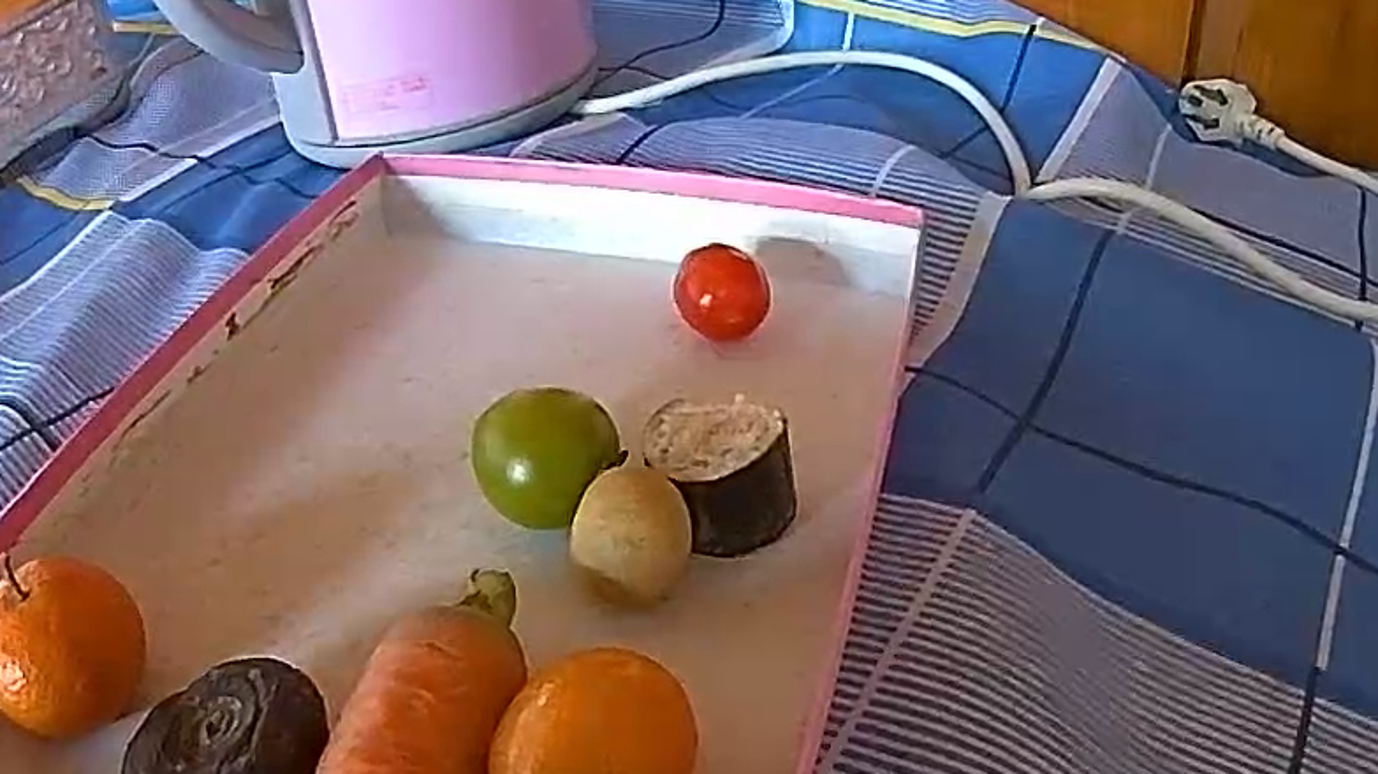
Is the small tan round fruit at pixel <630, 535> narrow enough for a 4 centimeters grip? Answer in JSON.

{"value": true}

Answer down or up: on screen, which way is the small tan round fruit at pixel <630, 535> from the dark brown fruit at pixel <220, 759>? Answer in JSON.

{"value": "up"}

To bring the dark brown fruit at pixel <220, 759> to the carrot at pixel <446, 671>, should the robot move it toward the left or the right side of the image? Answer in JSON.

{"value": "right"}

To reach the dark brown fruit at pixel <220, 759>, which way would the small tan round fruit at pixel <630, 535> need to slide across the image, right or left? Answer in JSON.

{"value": "left"}

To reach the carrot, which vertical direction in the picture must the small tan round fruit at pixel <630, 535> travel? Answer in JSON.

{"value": "down"}

